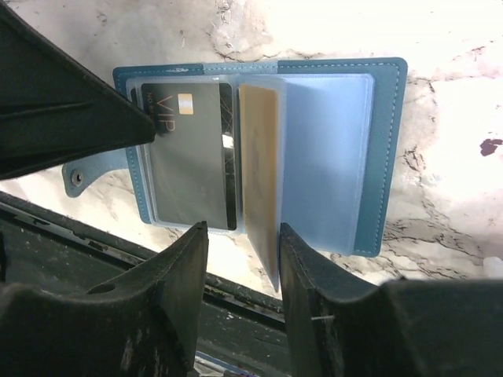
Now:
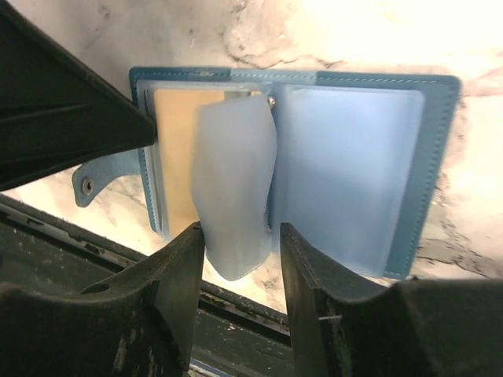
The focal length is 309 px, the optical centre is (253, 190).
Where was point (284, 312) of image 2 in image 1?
[280, 298]
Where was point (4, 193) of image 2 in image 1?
[11, 193]
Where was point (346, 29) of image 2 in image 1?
[321, 24]
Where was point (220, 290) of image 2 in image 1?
[219, 281]
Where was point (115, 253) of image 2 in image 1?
[118, 249]
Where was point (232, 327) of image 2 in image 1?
[230, 316]
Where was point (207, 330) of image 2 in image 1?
[207, 320]
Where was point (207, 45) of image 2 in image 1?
[196, 45]
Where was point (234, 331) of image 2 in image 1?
[233, 320]
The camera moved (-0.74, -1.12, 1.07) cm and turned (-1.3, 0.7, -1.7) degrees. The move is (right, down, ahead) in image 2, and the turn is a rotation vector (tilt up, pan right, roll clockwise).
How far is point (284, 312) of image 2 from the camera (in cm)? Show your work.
In image 1: (280, 298)
Lens distortion: small
With the camera's turn undone = (280, 298) rotated by (1.3, -0.7, 1.7) degrees = (273, 291)
Parallax in y = 291 - 312 = -21 px
Pixels from centre = 291 - 190 = 101 px
Depth = (focal length · move down - pixels from centre · move ahead) / parallax = (309 · (-1.12) - 101 · 1.07) / (-21) = (-346.08 - 108.07) / (-21) = -454.15 / (-21) = 21.6 cm
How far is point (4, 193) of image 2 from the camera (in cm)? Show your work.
In image 1: (11, 193)
Lens distortion: small
With the camera's turn undone = (11, 193) rotated by (1.3, -0.7, 1.7) degrees = (5, 179)
Parallax in y = 179 - 193 = -14 px
Pixels from centre = 179 - 190 = -11 px
Depth = (focal length · move down - pixels from centre · move ahead) / parallax = (309 · (-1.12) - (-11) · 1.07) / (-14) = (-346.08 - (-11.77)) / (-14) = -334.31 / (-14) = 23.9 cm
